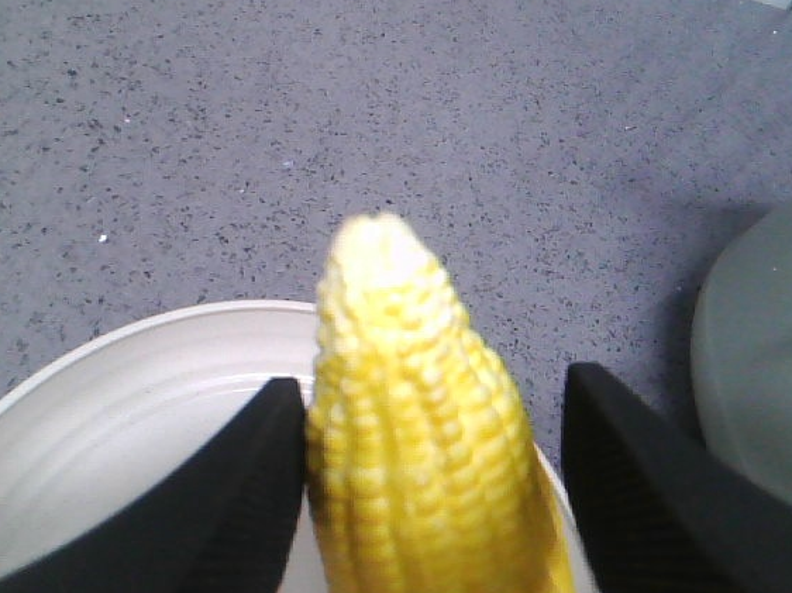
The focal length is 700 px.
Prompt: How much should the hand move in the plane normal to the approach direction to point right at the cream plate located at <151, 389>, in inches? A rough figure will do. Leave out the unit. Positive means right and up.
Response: -3, -2

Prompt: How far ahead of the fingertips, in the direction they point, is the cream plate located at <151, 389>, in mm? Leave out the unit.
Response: 82

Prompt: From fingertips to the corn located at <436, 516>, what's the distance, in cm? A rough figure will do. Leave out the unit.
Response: 2

